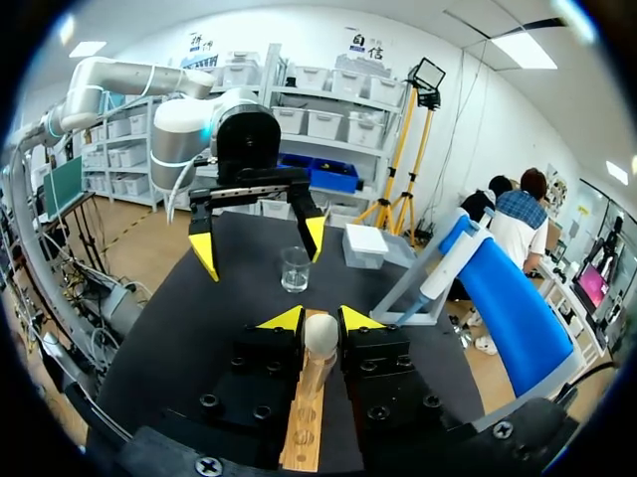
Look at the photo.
[INFO] camera depth of the spot at column 435, row 338 (meters): 0.37
[INFO] the spot at column 399, row 271 depth estimate (meters): 0.57
[INFO] estimated 3D distance, the spot at column 373, row 163 to the spot at column 175, row 248 (meters): 2.21
[INFO] farther target (the spot at column 146, row 279, the spot at column 403, row 184): spot at column 403, row 184
[INFO] camera-to-spot at column 373, row 163 distance (meters): 2.23
[INFO] the spot at column 367, row 162 camera depth (meters): 2.23
[INFO] the spot at column 175, row 248 z-depth (meters): 1.54
